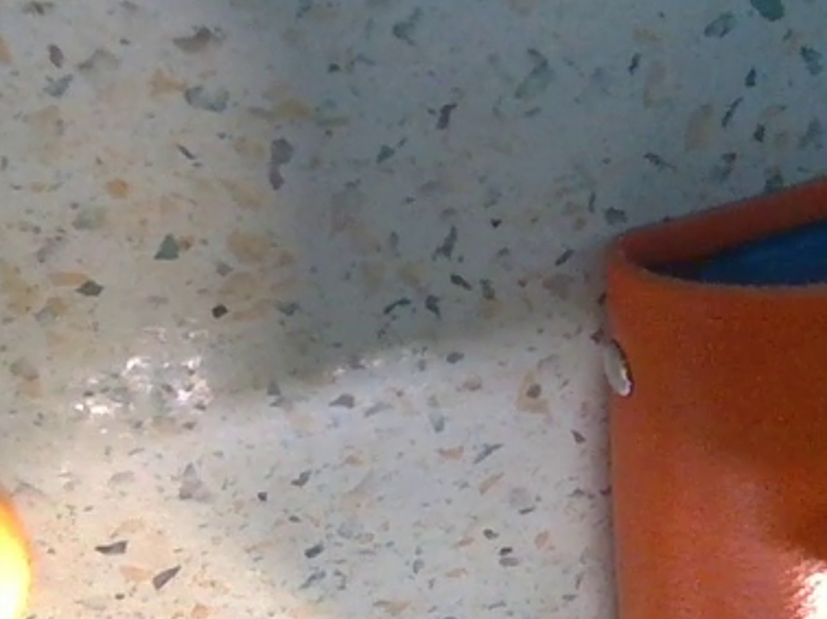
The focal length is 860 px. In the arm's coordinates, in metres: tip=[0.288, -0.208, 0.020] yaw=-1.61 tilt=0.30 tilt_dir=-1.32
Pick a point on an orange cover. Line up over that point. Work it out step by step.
Orange cover: at (788, 412)
Where the gripper would land: (400, 483)
Gap right in the picture ≈ 0.040 m
Gap up in the picture ≈ 0.014 m
Picture right, in the arm's axes = (cos(yaw), sin(yaw)) = (cos(-1.61), sin(-1.61)) = (-0.039, -0.999)
Picture up, in the arm's axes = (-sin(yaw), cos(yaw)) = (0.999, -0.039)
Move = gap right × picture right + gap up × picture up = 0.040 × (-0.039, -0.999) + 0.014 × (0.999, -0.039) = (0.012, -0.041) m
New position = tip + move = (0.288, -0.208) + (0.012, -0.041) = (0.300, -0.249) m
Length of the move = √(0.012² + (-0.041)²) = 0.043 m
Lined up already (within 0.02 m)? 0.043 ≥ 0.02, so no
